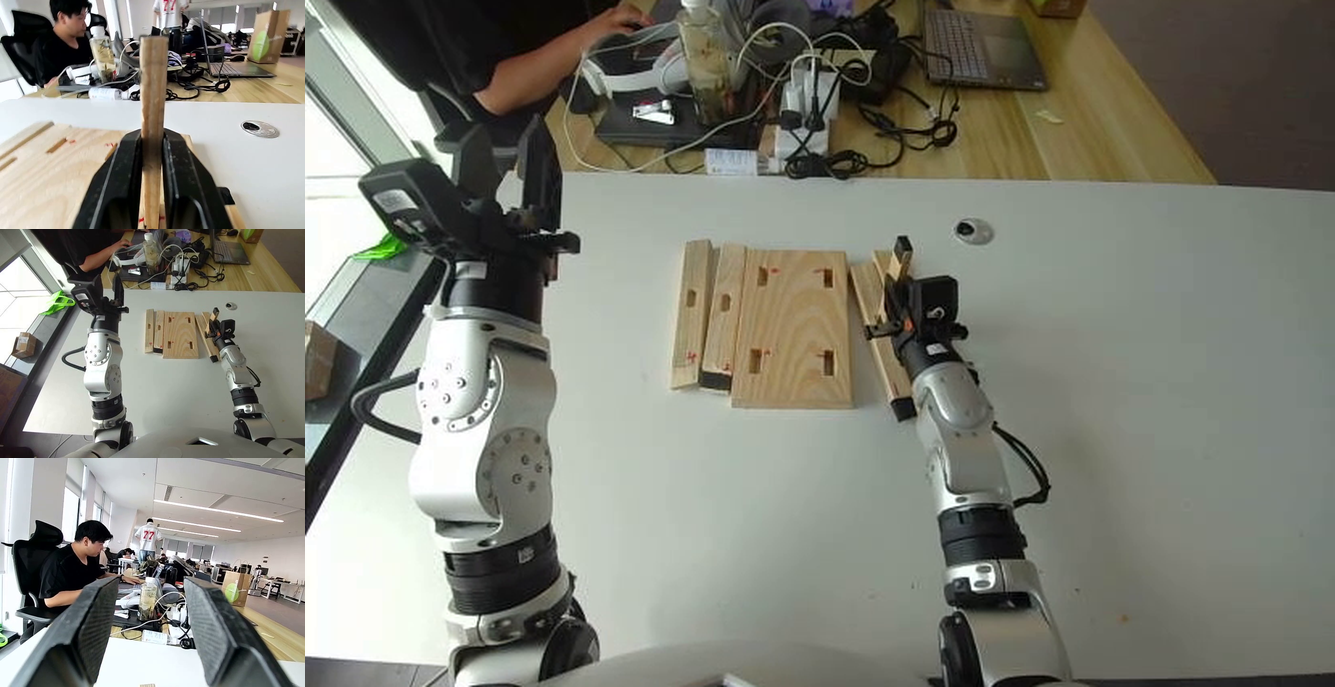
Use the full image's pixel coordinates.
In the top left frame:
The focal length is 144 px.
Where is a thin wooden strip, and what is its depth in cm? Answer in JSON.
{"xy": [154, 86], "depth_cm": 7.4}
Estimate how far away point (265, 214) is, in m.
0.139
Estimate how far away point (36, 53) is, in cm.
89.5
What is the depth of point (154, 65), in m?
0.071
